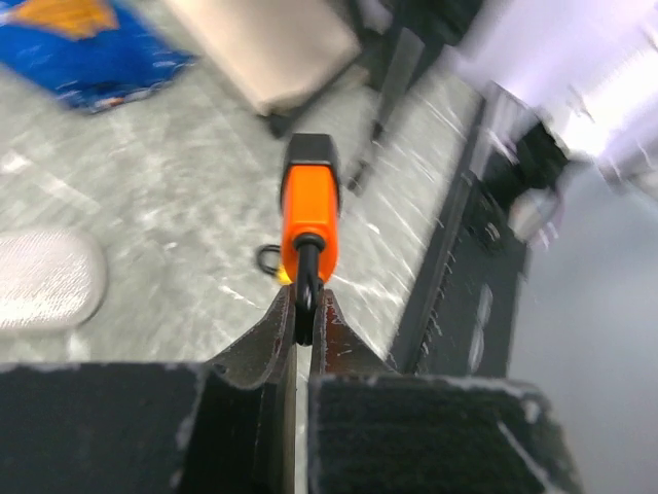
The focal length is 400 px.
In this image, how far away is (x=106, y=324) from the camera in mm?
349

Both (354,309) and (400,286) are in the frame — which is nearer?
(354,309)

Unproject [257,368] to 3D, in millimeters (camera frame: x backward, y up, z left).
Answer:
(-77, -23, 13)

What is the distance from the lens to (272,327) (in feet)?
0.337

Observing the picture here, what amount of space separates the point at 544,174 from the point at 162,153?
0.472 m

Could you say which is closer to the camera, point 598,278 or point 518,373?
point 518,373

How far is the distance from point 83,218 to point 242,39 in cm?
31.1

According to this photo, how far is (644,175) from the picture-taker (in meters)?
0.777

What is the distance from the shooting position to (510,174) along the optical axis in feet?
1.915

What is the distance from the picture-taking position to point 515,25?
2.286 feet

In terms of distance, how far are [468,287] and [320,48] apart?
0.397 m

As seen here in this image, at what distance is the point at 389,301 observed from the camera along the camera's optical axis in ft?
1.559

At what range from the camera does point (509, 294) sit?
21.74 inches

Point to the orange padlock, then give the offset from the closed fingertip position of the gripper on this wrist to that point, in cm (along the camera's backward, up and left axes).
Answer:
(309,201), offset (1.8, 3.3, 0.0)

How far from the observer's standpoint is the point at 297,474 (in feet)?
0.319

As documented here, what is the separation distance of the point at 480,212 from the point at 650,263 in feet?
1.312

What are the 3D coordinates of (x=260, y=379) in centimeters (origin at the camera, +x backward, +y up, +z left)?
(-7.0, -2.3, 1.2)

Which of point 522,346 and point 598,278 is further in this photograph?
point 598,278
